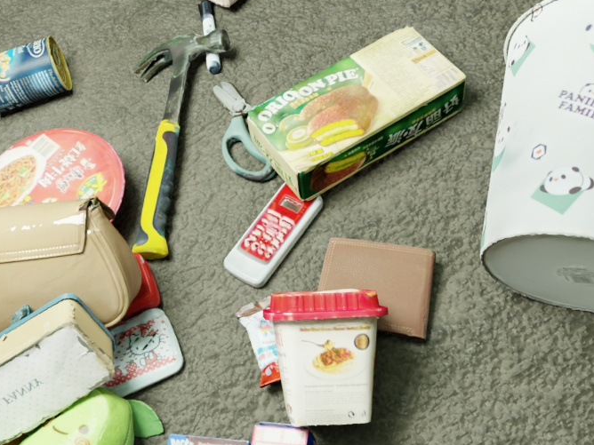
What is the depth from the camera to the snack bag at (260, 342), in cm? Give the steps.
Edge pixels: (251, 303), (278, 382)
True size across the view ≈ 8.9 cm
Apparent size = √((278 - 251)² + (382 - 303)²) = 83 px
Focal length ≈ 820 px
Depth = focal length × true size / apparent size = 820 × 8.9 / 83 = 87.9 cm
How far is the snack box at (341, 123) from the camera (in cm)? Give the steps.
Edge pixels: (268, 162), (447, 57)
True size across the view ≈ 24.5 cm
Apparent size = √((447 - 268)² + (162 - 57)²) = 208 px
Depth = focal length × true size / apparent size = 820 × 24.5 / 208 = 96.6 cm
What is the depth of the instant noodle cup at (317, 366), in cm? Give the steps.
Edge pixels: (324, 291), (324, 426)
True size across the view ≈ 13.2 cm
Apparent size = 426 - 291 = 135 px
Depth = focal length × true size / apparent size = 820 × 13.2 / 135 = 80.2 cm
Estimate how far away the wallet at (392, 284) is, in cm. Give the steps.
Edge pixels: (319, 279), (431, 294)
True size across the view ≈ 12.1 cm
Apparent size = √((431 - 319)² + (294 - 279)²) = 113 px
Depth = focal length × true size / apparent size = 820 × 12.1 / 113 = 87.8 cm
